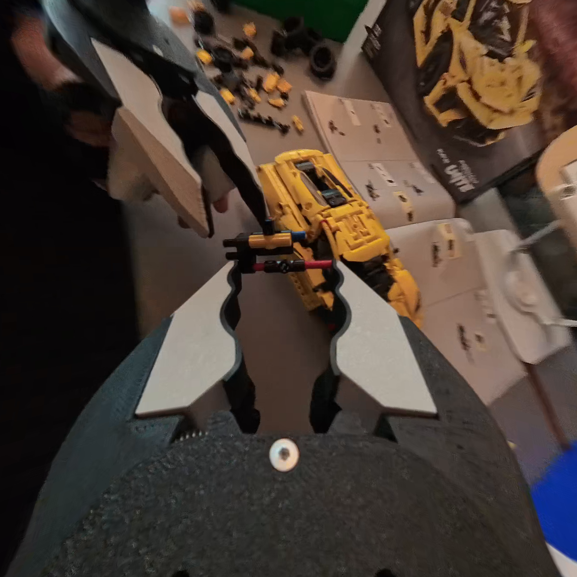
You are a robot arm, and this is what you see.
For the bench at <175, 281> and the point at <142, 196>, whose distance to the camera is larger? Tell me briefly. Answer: Probably the bench at <175, 281>.
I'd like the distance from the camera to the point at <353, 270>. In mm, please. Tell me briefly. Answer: Roughly 261 mm from the viewpoint.
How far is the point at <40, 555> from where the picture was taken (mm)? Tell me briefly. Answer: Maybe 41 mm.
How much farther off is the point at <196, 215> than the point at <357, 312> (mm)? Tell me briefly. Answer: It's 25 mm farther away.
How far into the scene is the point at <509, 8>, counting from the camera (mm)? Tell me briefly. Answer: 323 mm.
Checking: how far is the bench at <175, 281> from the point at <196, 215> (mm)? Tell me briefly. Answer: Around 134 mm.
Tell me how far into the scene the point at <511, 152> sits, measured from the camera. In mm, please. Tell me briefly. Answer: The depth is 363 mm.
